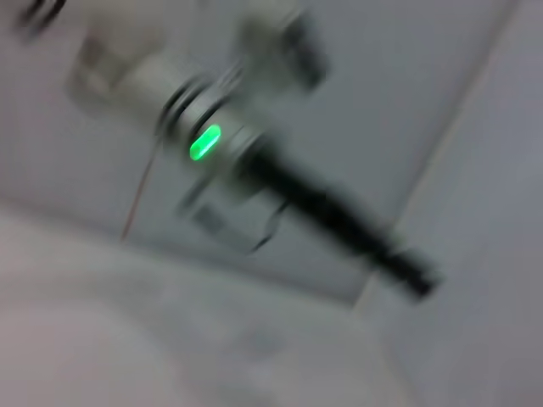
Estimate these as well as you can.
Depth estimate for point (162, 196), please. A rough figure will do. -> The camera is 68 centimetres from point (162, 196).
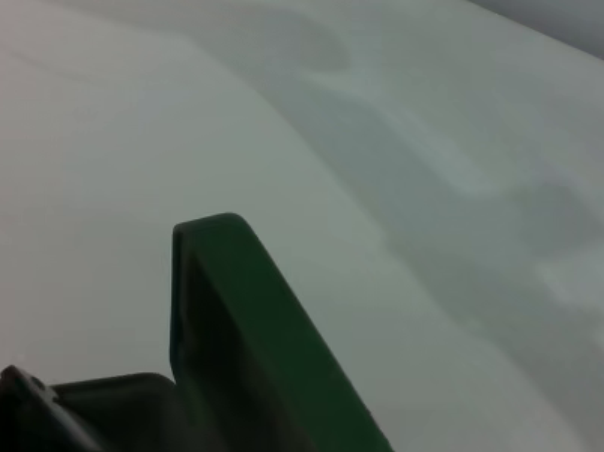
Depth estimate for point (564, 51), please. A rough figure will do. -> The camera is 63 centimetres from point (564, 51).
